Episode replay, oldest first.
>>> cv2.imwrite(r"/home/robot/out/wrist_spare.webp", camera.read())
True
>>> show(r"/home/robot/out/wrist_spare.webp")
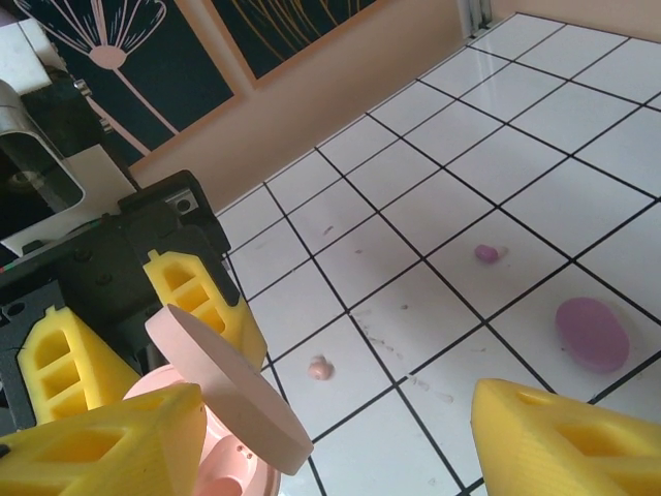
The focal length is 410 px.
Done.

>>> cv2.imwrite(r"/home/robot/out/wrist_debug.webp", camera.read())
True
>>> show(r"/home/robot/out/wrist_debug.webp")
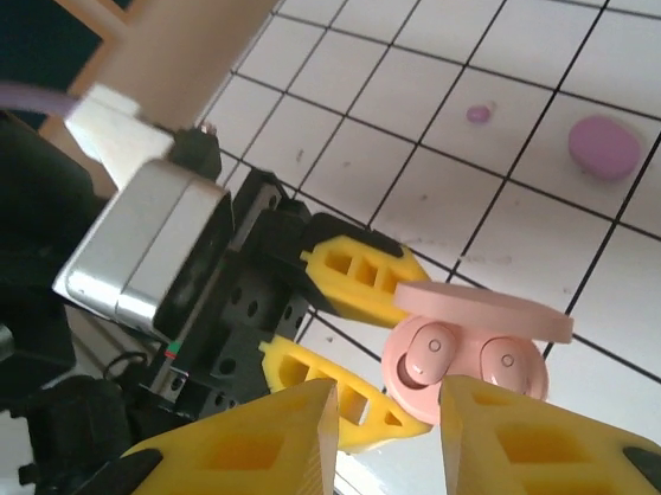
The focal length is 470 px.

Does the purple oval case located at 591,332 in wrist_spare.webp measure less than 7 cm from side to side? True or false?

true

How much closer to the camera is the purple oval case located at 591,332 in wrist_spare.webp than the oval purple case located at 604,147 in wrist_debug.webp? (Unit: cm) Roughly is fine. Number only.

7

